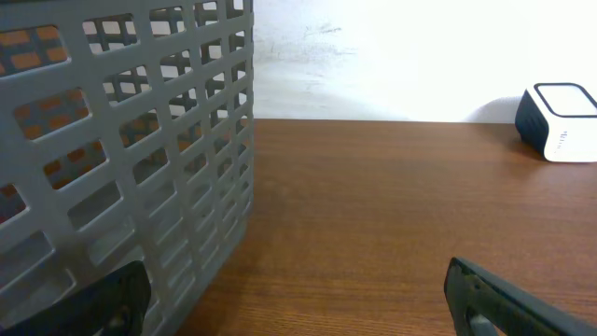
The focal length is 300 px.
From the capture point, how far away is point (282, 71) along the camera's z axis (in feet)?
1.96

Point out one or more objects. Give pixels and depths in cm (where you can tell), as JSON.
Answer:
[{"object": "basket wall", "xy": [140, 168]}, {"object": "scanner", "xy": [559, 122], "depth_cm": 43.0}]

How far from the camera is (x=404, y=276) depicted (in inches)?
11.60

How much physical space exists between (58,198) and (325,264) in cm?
24.2

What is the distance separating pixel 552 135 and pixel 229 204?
468 mm

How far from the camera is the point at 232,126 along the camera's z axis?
0.827 feet

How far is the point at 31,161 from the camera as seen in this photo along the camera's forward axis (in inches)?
4.29

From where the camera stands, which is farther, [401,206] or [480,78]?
[480,78]

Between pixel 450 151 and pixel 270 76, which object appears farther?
pixel 270 76

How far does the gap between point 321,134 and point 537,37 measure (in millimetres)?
396

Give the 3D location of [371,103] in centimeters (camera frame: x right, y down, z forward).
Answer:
(14.5, -13.0, 60.5)

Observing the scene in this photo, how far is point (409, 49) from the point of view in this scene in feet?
1.78

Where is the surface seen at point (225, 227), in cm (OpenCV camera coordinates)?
(-6.8, 5.5, 28.1)

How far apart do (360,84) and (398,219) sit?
319 mm

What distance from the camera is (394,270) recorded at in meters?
0.30

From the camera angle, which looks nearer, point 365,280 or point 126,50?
point 126,50

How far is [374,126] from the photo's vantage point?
0.58 m

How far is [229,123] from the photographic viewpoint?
246 mm
